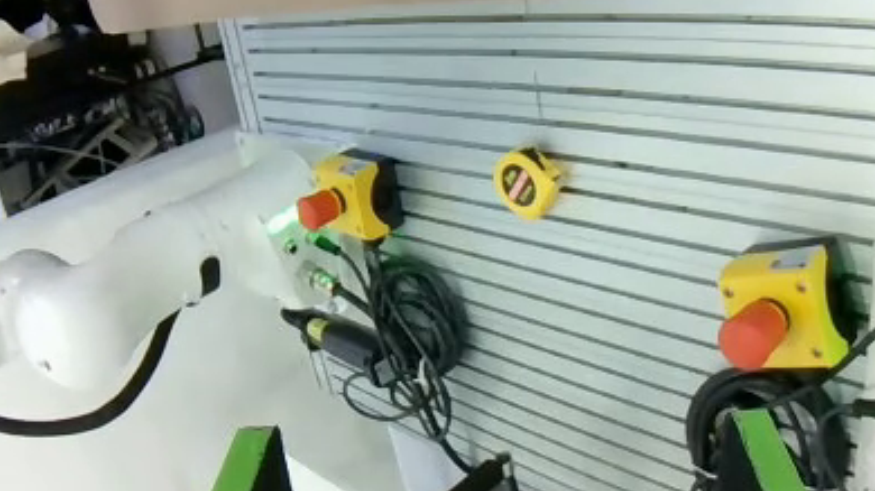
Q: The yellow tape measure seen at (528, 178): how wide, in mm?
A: 60
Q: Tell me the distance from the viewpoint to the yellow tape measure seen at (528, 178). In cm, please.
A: 71.2
